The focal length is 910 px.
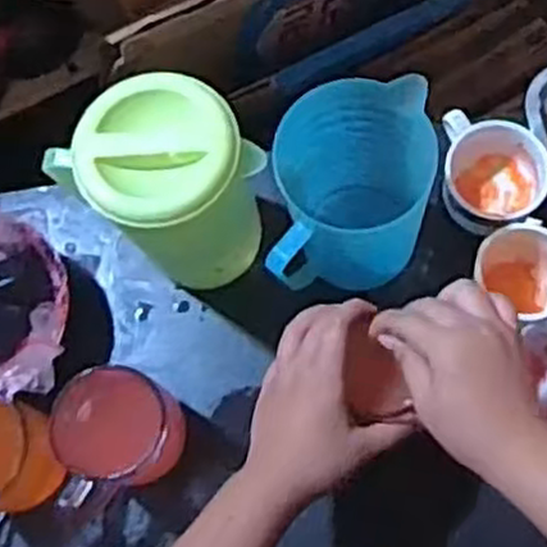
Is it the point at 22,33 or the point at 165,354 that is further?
the point at 22,33

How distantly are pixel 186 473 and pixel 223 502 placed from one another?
0.183 metres

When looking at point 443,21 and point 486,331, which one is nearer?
point 486,331

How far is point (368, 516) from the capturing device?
745 mm

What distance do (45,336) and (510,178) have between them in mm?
400

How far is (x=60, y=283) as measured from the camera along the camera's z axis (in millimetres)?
754

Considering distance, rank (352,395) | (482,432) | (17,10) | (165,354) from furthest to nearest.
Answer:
(17,10) > (165,354) > (352,395) > (482,432)

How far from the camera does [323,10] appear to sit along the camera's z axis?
926mm

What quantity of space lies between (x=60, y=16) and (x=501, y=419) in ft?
1.923

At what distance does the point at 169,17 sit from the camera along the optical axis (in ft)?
2.411

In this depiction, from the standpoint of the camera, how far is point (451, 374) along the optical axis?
555 millimetres

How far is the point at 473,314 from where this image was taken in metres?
0.565

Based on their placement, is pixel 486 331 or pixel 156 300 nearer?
pixel 486 331

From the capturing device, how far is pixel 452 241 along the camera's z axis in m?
0.779

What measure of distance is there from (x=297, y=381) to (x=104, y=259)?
0.267 metres

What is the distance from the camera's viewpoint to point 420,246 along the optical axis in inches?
30.62

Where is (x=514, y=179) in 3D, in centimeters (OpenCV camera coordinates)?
(20.9, -8.1, 77.1)

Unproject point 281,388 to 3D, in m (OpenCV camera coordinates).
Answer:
(0.006, 0.078, 0.629)

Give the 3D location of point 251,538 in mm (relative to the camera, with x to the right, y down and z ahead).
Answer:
(-12, 161, 572)

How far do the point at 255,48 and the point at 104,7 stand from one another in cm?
15.2

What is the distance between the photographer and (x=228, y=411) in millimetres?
768

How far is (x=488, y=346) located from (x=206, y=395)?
30.0 cm

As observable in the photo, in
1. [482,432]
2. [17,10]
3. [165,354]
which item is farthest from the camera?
[17,10]
